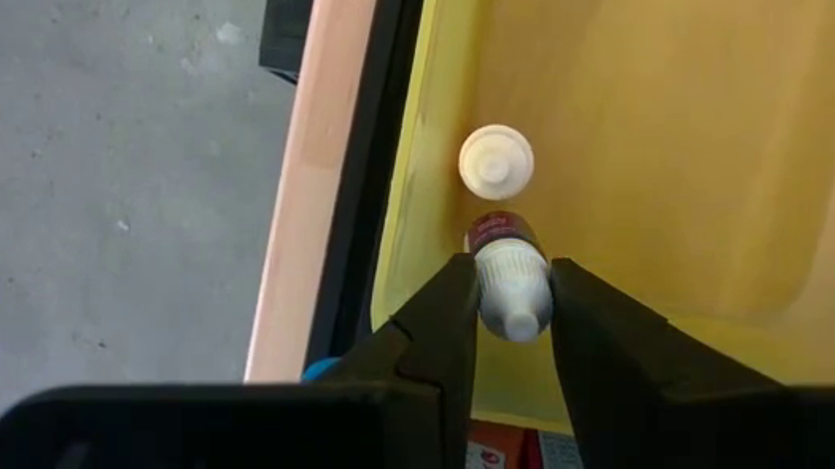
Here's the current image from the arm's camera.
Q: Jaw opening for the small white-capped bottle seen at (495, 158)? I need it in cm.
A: 1.8cm
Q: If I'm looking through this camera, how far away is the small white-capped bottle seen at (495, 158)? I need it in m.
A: 0.126m
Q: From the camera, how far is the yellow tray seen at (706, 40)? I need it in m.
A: 0.144m
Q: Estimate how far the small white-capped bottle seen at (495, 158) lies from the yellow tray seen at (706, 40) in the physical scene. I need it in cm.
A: 7.2cm
